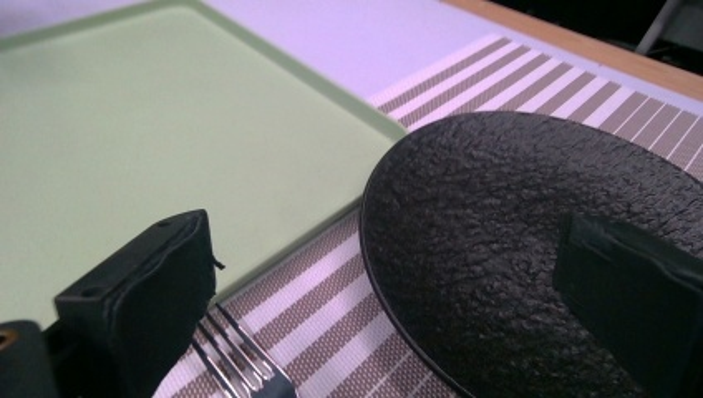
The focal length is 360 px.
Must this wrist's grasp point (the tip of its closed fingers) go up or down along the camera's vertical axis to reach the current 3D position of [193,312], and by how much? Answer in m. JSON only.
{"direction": "down", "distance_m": 0.018}

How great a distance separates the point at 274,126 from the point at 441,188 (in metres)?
0.137

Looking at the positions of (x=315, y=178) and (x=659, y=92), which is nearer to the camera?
(x=315, y=178)

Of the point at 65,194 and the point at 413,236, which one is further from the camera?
the point at 65,194

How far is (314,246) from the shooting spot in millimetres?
211

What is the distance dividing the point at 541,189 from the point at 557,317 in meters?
0.086

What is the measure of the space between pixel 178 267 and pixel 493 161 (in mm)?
217

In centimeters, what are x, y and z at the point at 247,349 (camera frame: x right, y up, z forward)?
(-4.9, -7.2, 17.2)

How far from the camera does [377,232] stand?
0.631ft

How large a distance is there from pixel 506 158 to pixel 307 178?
135 millimetres

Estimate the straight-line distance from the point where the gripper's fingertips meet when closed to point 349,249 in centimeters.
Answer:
10.1

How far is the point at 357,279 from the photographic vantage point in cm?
19.8

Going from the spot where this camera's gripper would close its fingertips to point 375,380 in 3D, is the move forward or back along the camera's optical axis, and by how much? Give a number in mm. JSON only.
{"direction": "forward", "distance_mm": 51}

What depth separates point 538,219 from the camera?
216 mm

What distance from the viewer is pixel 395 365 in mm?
168

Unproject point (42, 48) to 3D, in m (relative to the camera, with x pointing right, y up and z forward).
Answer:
(-0.304, 0.147, 0.353)

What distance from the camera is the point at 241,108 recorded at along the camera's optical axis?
0.964ft

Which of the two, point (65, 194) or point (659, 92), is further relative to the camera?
point (659, 92)

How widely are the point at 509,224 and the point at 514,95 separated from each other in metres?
0.156

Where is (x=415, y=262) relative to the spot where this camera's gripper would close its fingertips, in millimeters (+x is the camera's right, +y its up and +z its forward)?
(25, -27, 77)

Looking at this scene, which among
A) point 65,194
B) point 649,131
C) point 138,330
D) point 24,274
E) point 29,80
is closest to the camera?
point 138,330

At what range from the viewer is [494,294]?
7.21 inches

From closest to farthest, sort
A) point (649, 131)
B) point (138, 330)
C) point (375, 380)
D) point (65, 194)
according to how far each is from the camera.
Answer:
point (138, 330) < point (375, 380) < point (65, 194) < point (649, 131)

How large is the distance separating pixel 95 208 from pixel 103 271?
0.199 meters

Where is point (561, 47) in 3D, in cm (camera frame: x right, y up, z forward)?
(23.1, 16.6, 39.2)

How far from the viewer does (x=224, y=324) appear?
180 millimetres

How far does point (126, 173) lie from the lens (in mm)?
244
